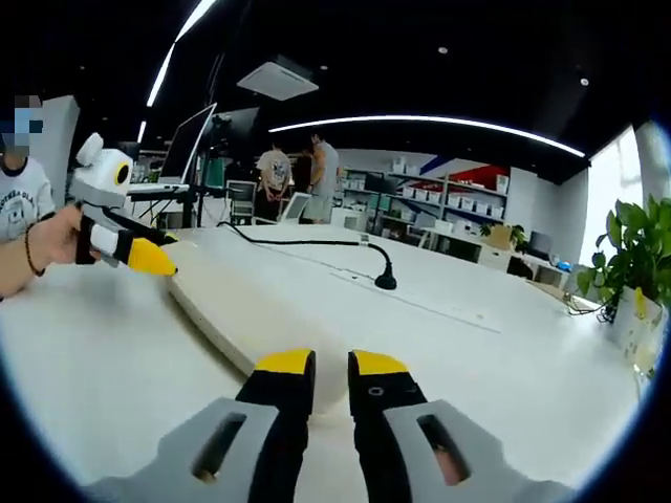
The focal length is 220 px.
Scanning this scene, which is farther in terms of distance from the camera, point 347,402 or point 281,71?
point 281,71

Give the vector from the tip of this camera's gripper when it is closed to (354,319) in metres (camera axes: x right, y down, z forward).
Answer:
(0.015, 0.023, 0.116)

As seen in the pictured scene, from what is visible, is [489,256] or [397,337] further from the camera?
[489,256]

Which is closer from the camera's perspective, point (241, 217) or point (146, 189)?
point (146, 189)

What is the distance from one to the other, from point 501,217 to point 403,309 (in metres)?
4.663

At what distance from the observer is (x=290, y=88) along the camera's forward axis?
258.5cm

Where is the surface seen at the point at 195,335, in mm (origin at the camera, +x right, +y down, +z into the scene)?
(-120, 75, 157)

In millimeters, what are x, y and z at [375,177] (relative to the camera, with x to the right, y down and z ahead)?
(761, -1274, 3651)

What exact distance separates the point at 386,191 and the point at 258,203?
2.154m

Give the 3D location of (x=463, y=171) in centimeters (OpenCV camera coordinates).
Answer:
(287.4, -173.6, 398.5)

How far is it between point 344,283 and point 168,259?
0.847ft

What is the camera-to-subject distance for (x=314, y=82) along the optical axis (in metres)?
2.449

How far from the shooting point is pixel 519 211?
3.215 m

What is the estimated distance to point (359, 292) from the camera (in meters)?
0.322

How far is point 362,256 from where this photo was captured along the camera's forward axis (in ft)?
1.824

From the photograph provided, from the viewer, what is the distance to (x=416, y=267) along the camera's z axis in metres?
0.530

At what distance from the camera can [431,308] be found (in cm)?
29.8

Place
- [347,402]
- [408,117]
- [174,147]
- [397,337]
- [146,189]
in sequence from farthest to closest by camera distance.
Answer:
1. [408,117]
2. [174,147]
3. [146,189]
4. [397,337]
5. [347,402]

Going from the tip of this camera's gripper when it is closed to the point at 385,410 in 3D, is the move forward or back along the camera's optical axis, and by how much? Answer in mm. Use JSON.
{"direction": "back", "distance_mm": 72}

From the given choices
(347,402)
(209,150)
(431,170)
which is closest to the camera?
(347,402)

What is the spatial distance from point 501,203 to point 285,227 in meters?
4.609

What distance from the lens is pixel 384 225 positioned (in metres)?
4.815

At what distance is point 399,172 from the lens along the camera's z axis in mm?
4674

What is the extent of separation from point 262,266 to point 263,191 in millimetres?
2492

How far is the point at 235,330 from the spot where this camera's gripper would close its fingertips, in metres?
0.076

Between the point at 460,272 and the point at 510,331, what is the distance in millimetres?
337

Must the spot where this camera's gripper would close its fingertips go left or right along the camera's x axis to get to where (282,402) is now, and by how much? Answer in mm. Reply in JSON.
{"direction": "left", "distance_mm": 28}
